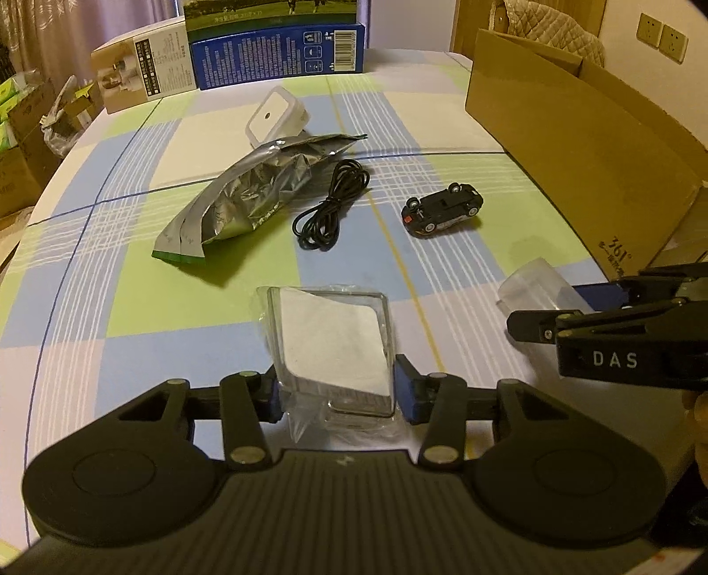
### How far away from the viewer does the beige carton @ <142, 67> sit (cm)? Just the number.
39.2

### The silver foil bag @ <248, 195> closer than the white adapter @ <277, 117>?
Yes.

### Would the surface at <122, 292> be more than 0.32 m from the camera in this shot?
No.

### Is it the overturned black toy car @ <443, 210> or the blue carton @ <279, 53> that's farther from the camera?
blue carton

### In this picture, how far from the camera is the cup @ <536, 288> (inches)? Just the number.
7.4

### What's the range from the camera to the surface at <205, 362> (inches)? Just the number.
7.3

